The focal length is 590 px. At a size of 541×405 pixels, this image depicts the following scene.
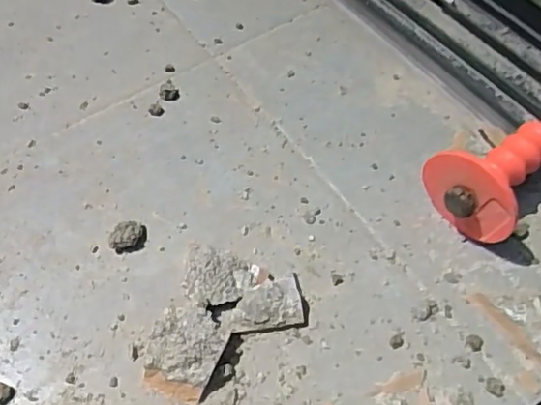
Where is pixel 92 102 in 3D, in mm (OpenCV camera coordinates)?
(-172, -96, 555)

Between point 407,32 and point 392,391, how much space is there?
0.36 metres

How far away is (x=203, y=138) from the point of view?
0.54 metres

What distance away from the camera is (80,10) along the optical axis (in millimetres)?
625

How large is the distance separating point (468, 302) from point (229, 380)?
0.19 m

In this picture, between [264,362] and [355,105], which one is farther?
[355,105]

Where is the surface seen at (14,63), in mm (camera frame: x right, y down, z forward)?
(-262, -143, 581)

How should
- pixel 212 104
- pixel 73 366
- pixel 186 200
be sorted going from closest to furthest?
pixel 73 366 < pixel 186 200 < pixel 212 104

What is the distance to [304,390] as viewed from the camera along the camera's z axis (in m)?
0.42

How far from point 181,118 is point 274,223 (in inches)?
5.63

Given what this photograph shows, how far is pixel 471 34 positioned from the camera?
60.5 centimetres

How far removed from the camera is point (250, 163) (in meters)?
0.53

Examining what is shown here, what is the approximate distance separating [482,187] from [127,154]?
11.56 inches

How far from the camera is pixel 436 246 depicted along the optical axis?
486 mm

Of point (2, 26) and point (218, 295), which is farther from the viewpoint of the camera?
point (2, 26)

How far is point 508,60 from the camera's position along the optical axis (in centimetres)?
58.2

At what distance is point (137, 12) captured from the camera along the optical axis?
62.6 cm

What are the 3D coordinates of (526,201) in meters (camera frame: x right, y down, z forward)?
(0.211, -0.001, 0.515)

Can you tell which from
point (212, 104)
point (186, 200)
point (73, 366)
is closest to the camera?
point (73, 366)

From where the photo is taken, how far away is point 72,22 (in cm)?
61.2

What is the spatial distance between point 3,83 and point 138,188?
0.19 metres

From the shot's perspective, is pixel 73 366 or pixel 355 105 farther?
pixel 355 105

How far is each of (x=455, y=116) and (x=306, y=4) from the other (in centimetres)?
20.4
